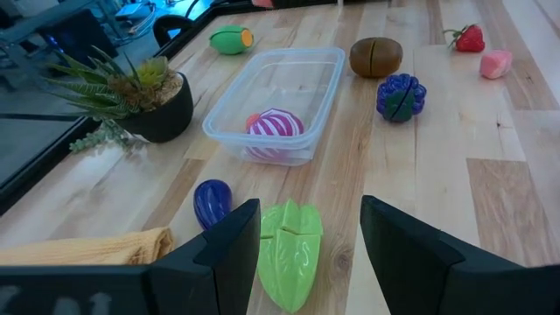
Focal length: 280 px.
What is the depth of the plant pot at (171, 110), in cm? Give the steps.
Physical size ≈ 8.2 cm
Edges: (138, 134), (191, 93)
Size in pixels = sqrt((191 - 138)^2 + (134 - 93)^2) = 67 px
Depth = focal length * physical size / size in pixels = 280 * 8.2 / 67 = 34.3 cm
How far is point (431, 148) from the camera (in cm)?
27.8
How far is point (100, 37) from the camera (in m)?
3.064
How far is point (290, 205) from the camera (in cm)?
21.6
